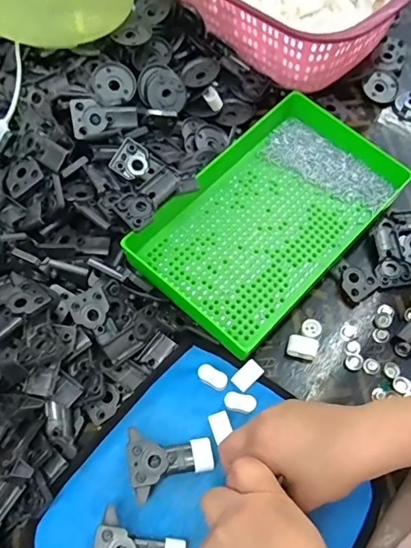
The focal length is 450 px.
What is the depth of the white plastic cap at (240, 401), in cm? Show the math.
Endpoints: (224, 399), (256, 406)
Actual span: about 2.7 cm
Span in the image = sqrt((256 - 224)^2 + (406 - 399)^2) = 33 px
Distance from the camera = focal length * actual span / span in the image = 450 * 2.7 / 33 = 36.8 cm
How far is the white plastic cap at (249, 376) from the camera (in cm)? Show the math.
Endpoints: (236, 387), (258, 364)
Actual span: about 2.7 cm
Span in the image = sqrt((258 - 236)^2 + (387 - 364)^2) = 32 px
Distance from the camera = focal length * actual span / span in the image = 450 * 2.7 / 32 = 38.0 cm
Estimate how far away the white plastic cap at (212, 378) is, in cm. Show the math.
Endpoints: (198, 368), (227, 385)
Actual span: about 2.8 cm
Span in the image = sqrt((227 - 198)^2 + (385 - 368)^2) = 34 px
Distance from the camera = focal length * actual span / span in the image = 450 * 2.8 / 34 = 37.1 cm
